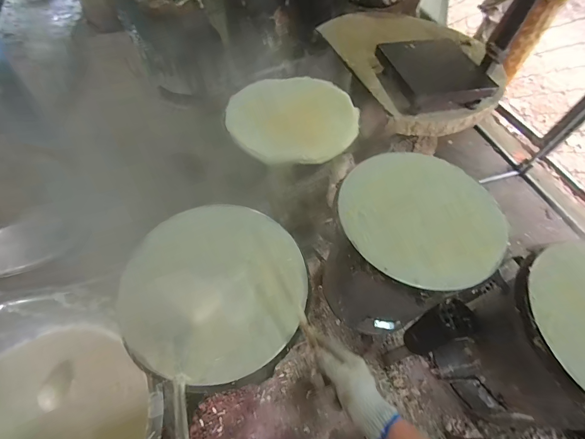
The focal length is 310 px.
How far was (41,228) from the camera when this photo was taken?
65.93 inches

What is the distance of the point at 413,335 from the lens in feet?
3.348

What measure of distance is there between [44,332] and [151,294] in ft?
1.696

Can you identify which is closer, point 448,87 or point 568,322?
point 568,322

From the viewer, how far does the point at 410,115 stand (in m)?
1.113

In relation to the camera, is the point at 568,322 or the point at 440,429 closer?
the point at 568,322

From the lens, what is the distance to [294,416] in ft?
3.971

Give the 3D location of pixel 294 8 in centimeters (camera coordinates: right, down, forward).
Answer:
(0.7, -140.5, 208.5)

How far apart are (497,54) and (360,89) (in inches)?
19.55

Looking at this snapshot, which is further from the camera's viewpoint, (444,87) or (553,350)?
(444,87)

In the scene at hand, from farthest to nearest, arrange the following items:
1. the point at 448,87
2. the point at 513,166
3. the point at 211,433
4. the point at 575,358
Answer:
the point at 513,166 → the point at 448,87 → the point at 211,433 → the point at 575,358

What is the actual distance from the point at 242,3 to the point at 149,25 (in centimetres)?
57.2

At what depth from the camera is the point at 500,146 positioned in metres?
2.207

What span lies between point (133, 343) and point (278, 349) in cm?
28.0

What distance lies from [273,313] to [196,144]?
2.118 m

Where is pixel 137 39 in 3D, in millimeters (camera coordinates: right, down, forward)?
(-1063, -1229, 2085)

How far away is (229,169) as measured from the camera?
246.5 centimetres

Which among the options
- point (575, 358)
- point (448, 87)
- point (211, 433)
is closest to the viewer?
point (575, 358)

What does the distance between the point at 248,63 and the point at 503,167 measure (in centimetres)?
181.7

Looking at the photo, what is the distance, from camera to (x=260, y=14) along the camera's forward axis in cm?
187.2

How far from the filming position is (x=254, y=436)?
3.776 feet

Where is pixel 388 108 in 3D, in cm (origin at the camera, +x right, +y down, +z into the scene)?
(34.7, -40.2, 113.8)

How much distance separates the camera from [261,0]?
1819mm
